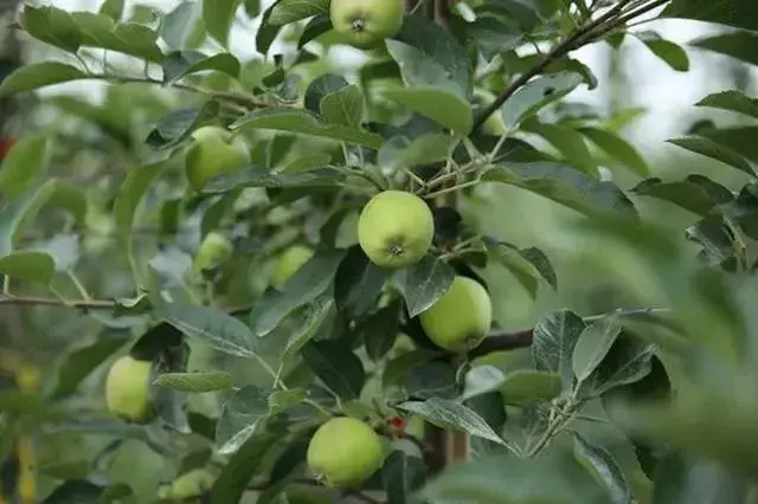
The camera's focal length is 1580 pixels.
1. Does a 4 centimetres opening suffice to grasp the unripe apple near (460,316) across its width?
No.
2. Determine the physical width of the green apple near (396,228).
Approx. 4.9 centimetres.
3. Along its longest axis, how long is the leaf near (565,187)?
Approx. 9.3 centimetres.
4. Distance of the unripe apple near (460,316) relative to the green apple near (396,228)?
Approx. 11.8 centimetres.
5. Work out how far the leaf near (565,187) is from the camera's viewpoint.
Approx. 92.8 centimetres.
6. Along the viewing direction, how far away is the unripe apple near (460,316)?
Approx. 107.3 centimetres.
